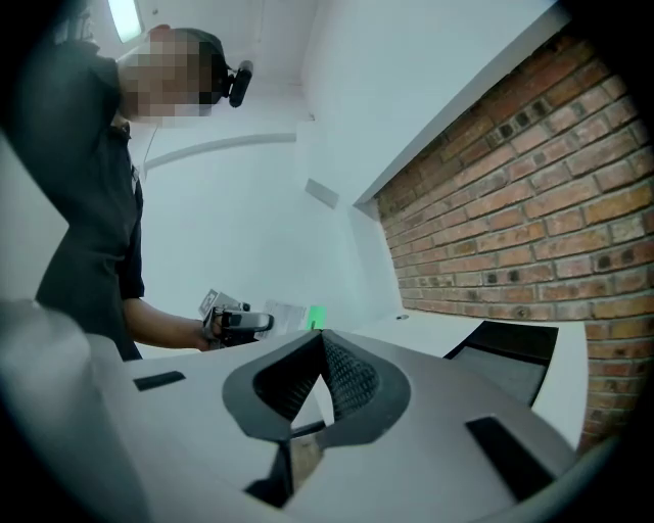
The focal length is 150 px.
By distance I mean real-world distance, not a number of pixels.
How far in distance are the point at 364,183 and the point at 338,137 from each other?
0.40 m

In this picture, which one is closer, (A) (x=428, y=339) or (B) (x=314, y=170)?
(A) (x=428, y=339)

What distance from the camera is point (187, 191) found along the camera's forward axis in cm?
77.1

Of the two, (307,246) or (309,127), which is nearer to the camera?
(307,246)

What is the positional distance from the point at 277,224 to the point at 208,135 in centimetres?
94.7

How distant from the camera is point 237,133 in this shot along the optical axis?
896 mm

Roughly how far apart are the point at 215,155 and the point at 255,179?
40.6 cm

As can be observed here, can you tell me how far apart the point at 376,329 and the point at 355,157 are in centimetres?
88.9

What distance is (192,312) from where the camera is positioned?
0.67 m

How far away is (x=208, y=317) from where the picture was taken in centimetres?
23.8

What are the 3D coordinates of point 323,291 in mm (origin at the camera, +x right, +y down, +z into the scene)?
(-8, 209, 883)

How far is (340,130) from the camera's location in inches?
31.07

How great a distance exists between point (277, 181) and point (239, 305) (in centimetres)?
90.6

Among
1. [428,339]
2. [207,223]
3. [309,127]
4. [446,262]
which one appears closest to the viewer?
[428,339]

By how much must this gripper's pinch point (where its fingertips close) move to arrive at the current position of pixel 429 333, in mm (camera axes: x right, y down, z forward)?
(400, 238, 370)

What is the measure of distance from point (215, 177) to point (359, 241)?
3.389ft

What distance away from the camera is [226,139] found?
2.823 ft

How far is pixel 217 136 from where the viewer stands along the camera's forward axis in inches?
33.33

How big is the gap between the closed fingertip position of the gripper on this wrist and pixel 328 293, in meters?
0.80

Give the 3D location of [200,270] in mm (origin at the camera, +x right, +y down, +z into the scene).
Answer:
(-691, 80, 724)

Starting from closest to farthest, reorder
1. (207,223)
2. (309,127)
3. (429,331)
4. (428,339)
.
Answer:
(428,339), (429,331), (207,223), (309,127)

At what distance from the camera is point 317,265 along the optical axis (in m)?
0.91

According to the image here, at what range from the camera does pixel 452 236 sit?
497 millimetres

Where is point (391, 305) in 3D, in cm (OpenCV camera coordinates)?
(38.9, 29.0, 82.7)

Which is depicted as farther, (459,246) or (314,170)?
(314,170)

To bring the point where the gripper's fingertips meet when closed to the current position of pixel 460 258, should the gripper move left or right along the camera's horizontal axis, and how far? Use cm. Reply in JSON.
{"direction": "right", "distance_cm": 52.3}

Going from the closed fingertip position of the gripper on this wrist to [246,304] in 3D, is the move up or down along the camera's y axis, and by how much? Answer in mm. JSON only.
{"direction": "down", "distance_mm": 57}
